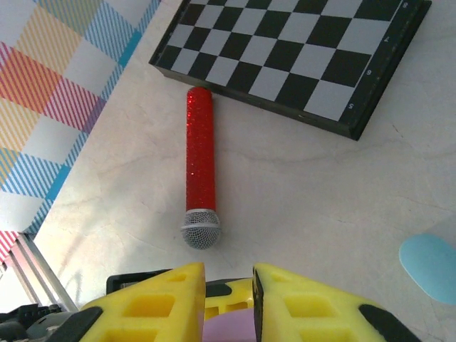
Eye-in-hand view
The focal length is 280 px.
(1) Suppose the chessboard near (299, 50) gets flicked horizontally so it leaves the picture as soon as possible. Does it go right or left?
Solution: right
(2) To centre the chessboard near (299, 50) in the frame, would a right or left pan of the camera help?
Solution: right
